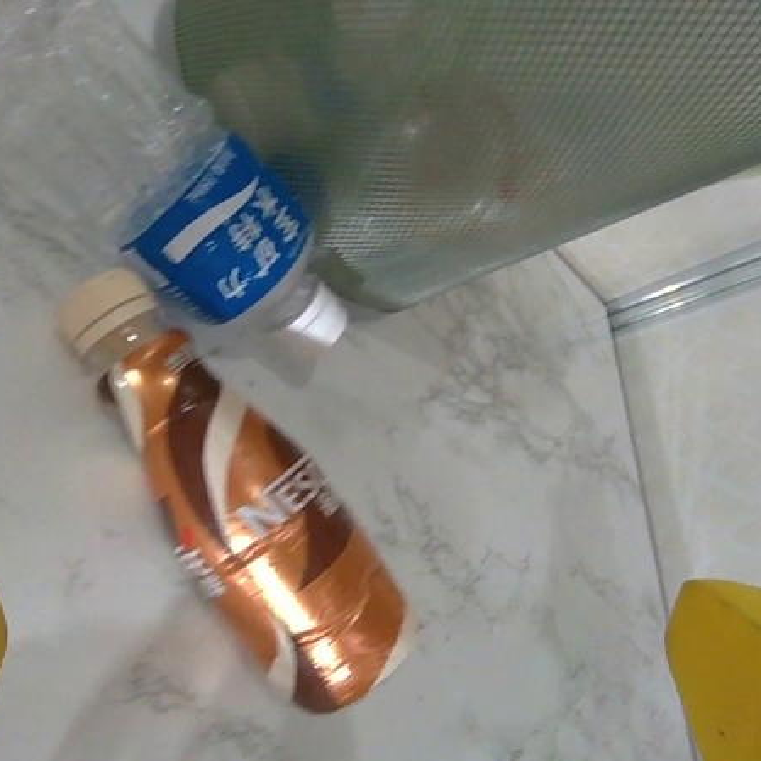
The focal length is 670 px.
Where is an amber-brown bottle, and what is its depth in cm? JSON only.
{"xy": [255, 543], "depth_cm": 20.9}
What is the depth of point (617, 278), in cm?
75.1
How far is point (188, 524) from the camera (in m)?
0.21
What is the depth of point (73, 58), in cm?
20.3
